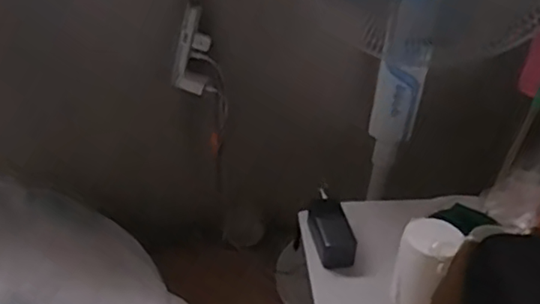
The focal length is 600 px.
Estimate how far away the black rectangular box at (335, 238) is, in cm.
104.2
